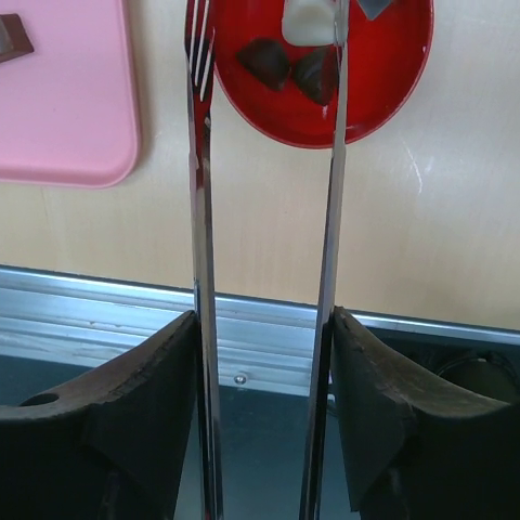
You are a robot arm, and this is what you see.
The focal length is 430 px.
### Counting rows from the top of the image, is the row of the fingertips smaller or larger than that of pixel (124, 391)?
smaller

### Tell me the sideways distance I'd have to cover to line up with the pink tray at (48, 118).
left: 14.0cm

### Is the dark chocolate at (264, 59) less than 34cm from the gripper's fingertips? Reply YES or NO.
YES

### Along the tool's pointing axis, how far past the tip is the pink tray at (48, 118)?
16.1cm

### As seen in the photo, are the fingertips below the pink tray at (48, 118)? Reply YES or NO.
YES

